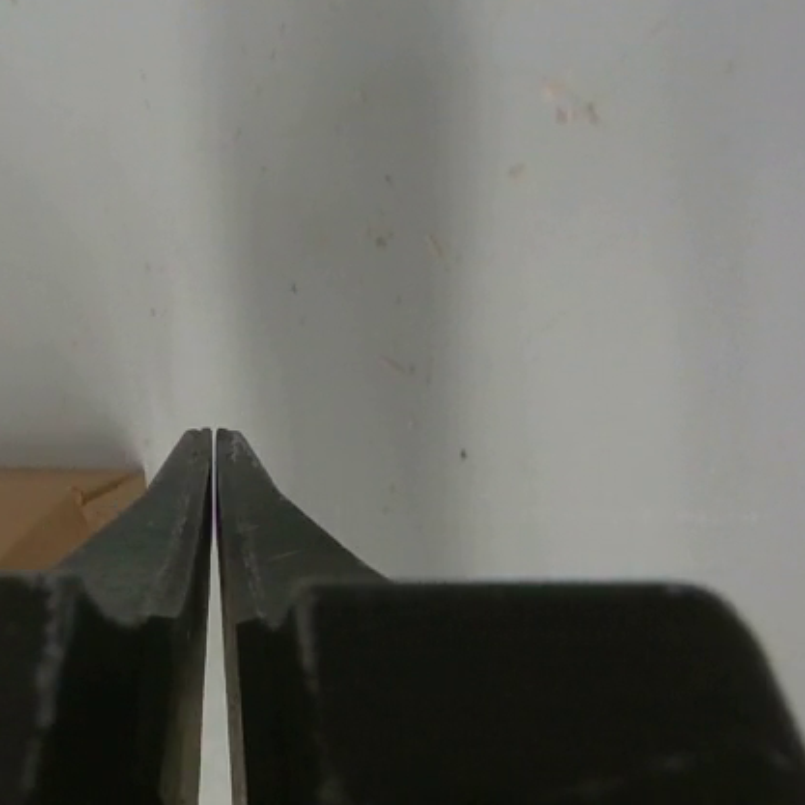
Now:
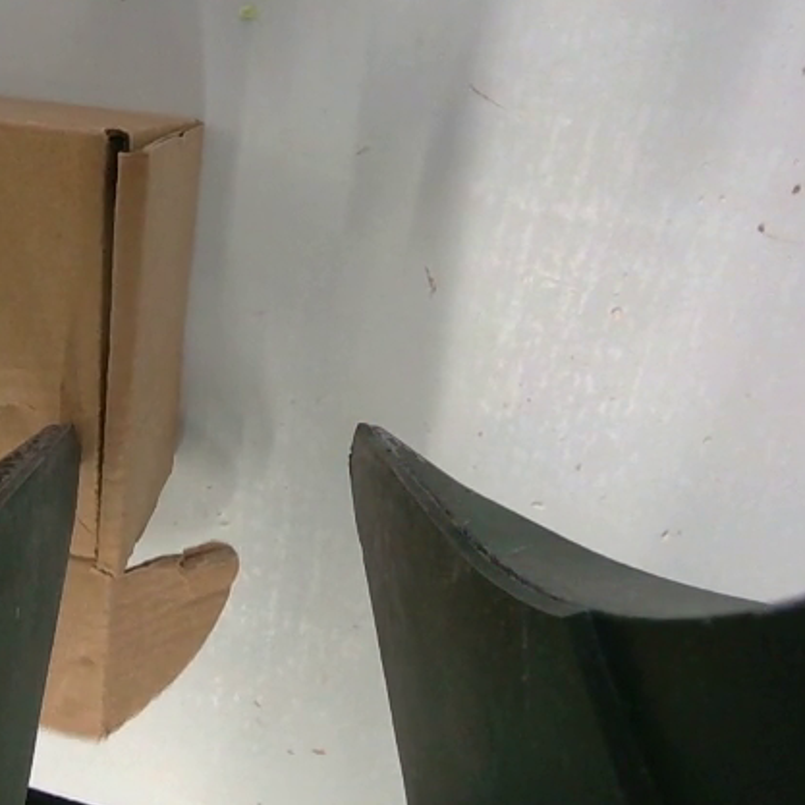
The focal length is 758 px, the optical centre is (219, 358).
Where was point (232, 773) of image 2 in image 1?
out of view
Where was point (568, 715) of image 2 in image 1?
on the gripper
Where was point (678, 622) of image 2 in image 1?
on the gripper
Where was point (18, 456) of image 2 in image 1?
on the gripper
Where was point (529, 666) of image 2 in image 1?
on the gripper
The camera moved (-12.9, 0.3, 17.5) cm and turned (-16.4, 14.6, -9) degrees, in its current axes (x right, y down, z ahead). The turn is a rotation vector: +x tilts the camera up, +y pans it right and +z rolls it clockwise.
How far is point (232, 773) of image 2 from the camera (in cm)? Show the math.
In image 1: out of view, so can't triangulate
Estimated depth: about 25.0 cm
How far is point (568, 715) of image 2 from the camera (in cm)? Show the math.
In image 1: it moves with the camera, so can't triangulate
Estimated depth: about 5.8 cm
